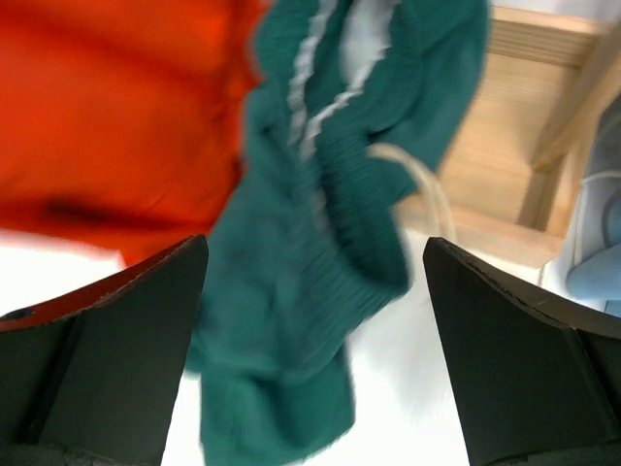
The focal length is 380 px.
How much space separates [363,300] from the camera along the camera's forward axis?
0.826ft

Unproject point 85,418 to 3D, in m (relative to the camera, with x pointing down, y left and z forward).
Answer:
(0.041, 0.048, 0.073)

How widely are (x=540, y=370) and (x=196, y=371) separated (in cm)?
27.4

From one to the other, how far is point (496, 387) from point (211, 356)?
0.23m

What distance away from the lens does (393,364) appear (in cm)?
35.0

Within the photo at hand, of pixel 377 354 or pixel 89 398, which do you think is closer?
pixel 89 398

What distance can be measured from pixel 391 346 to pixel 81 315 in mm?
325

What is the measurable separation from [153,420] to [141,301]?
3.8cm

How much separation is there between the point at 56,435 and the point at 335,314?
0.643 ft

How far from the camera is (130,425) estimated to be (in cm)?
9.0

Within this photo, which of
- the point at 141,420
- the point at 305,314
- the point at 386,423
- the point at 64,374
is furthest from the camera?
the point at 386,423

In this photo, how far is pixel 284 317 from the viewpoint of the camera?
10.60 inches

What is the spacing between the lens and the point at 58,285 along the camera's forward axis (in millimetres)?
449

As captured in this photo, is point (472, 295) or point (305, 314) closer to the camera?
point (472, 295)

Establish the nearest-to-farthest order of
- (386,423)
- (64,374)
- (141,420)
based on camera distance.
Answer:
(64,374) → (141,420) → (386,423)

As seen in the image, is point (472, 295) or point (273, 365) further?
point (273, 365)

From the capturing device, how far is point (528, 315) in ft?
0.26

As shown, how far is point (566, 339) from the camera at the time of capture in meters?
0.07

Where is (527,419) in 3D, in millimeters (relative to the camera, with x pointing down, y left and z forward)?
(45, -46, 82)

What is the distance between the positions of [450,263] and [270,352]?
0.19 m

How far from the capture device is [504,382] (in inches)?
3.60

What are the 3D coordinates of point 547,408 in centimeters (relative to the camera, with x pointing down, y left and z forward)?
(3.9, -4.6, 7.4)

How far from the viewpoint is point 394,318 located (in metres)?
0.37
